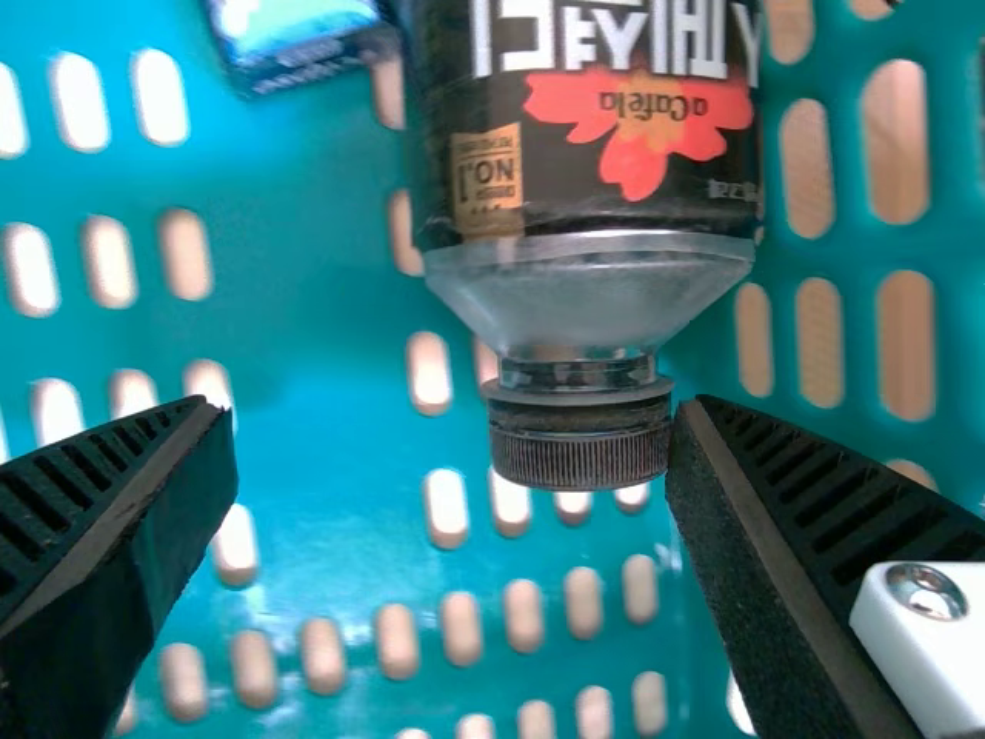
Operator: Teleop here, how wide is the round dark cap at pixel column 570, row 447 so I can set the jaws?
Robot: ~1.6 centimetres
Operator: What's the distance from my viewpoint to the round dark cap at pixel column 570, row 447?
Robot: ~11.0 centimetres
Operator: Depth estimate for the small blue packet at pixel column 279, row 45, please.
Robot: ~12.4 centimetres
